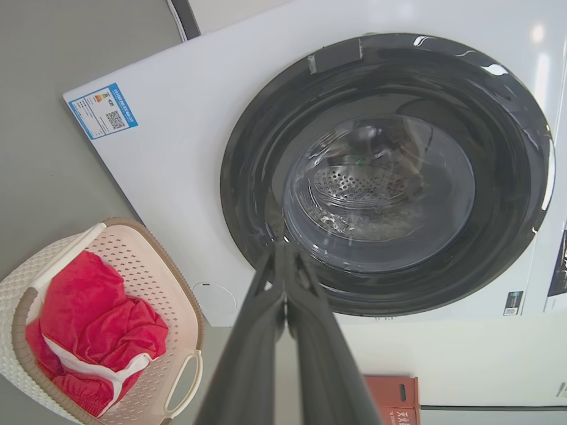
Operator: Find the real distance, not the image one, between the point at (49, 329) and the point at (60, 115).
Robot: 34.8 centimeters
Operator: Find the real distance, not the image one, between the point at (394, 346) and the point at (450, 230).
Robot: 131.8 centimeters
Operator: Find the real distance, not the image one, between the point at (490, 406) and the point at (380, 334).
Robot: 81.9 centimeters
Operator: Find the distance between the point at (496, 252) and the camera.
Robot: 50.6 centimeters
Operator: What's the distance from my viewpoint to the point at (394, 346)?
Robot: 160.2 centimeters
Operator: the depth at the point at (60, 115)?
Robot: 52.2 centimeters
